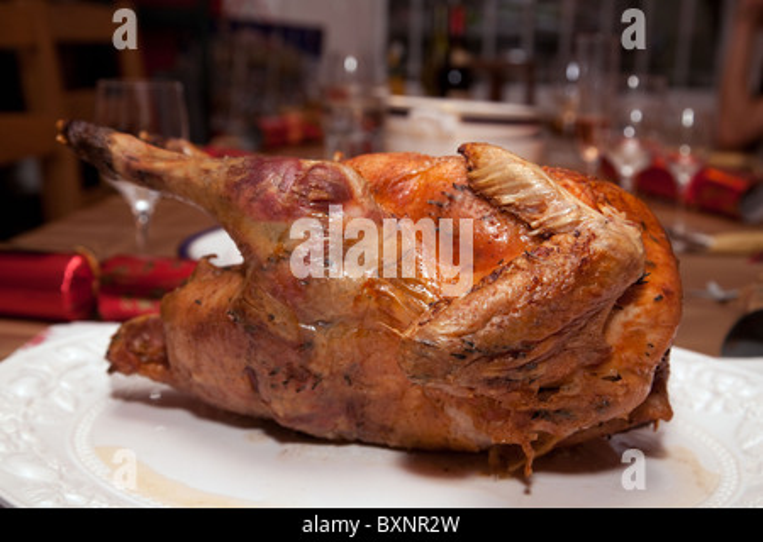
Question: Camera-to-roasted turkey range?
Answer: 0.770 m

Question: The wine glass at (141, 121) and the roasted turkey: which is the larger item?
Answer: the roasted turkey

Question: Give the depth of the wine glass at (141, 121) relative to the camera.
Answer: 1.148 m

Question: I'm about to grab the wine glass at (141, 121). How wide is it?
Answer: 0.091 m

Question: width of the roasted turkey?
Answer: 0.204 m

